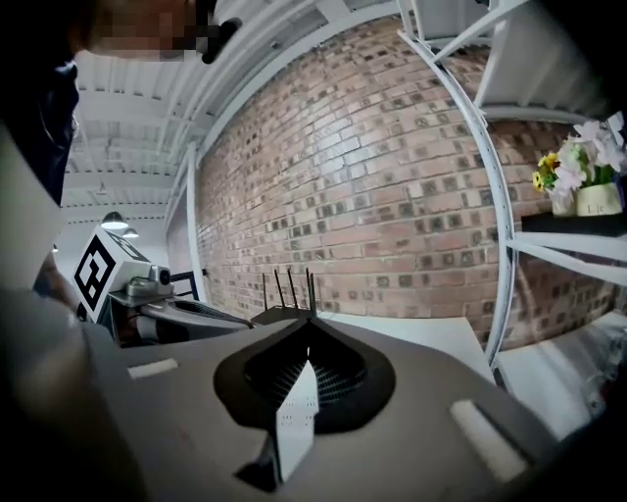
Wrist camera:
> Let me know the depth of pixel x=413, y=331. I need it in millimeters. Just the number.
378
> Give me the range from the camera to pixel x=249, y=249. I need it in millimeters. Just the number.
951
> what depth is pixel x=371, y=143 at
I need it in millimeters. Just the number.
467
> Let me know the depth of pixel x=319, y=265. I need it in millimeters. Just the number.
654
